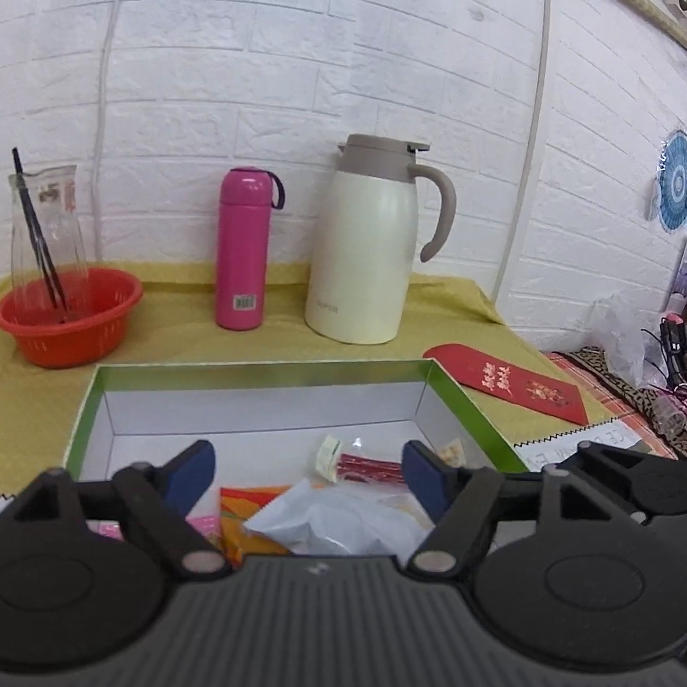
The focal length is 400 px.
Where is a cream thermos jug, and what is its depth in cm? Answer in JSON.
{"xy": [367, 243], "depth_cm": 45.0}
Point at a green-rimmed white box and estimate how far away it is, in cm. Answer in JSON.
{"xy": [455, 394], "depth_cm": 30.8}
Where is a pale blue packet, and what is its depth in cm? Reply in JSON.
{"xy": [336, 520], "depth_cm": 20.4}
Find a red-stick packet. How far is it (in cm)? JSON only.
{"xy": [370, 467], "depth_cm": 29.4}
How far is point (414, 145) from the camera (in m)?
0.40
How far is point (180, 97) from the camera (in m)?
0.40
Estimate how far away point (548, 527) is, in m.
0.06
